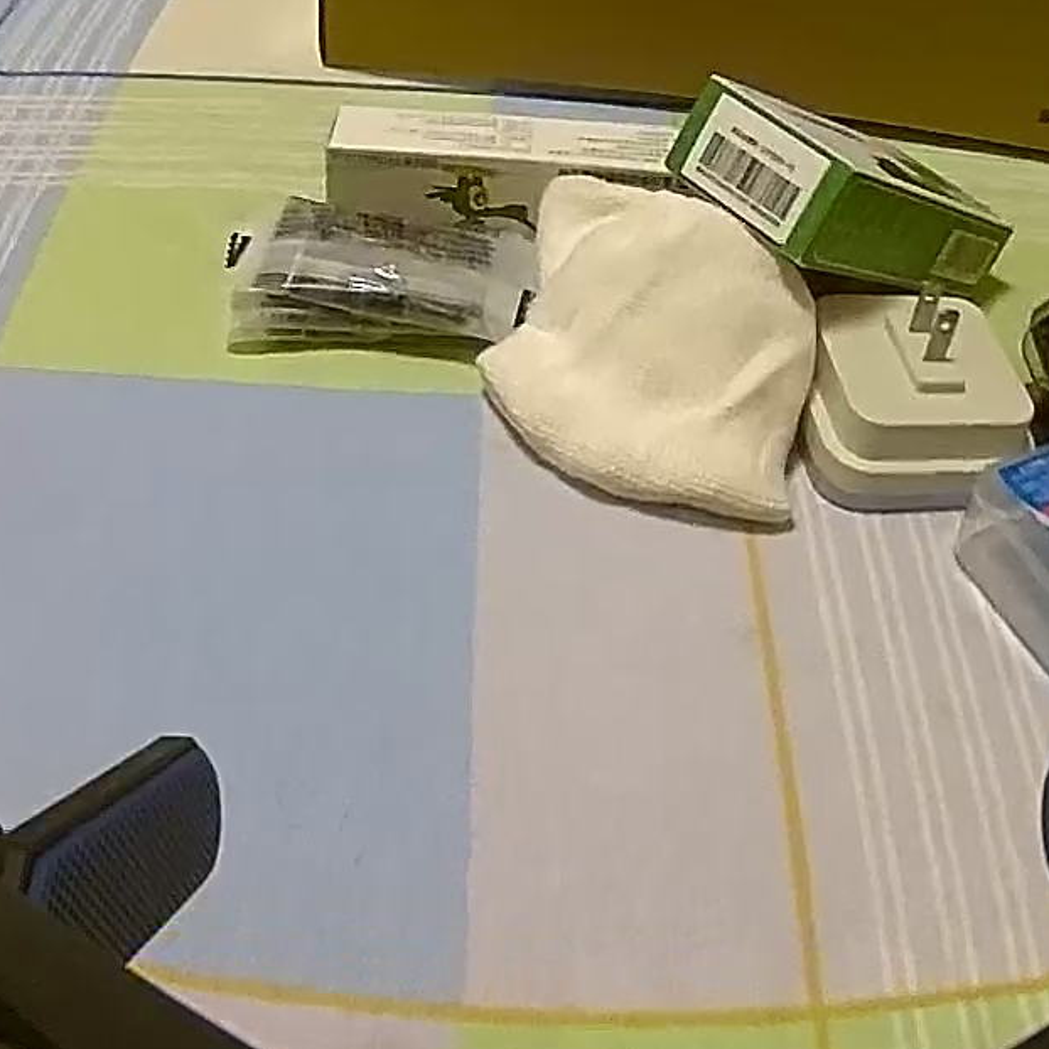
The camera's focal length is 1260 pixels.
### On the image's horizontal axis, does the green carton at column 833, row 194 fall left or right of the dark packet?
Right

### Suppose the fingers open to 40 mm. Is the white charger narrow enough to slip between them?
Nope

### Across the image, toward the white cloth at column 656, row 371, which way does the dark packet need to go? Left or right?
Right

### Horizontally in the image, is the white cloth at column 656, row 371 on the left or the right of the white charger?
Left

